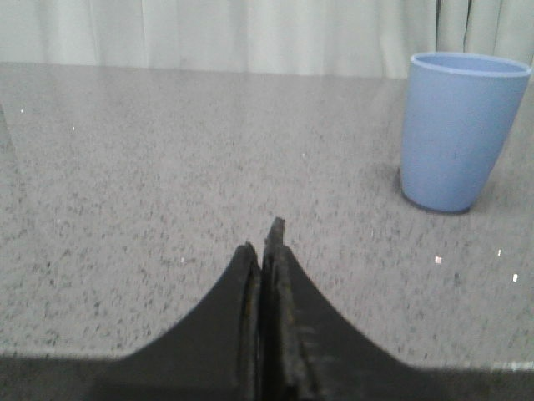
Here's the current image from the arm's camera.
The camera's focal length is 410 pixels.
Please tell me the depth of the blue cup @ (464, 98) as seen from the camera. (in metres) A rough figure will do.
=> 0.27
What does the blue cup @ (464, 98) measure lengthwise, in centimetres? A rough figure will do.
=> 12
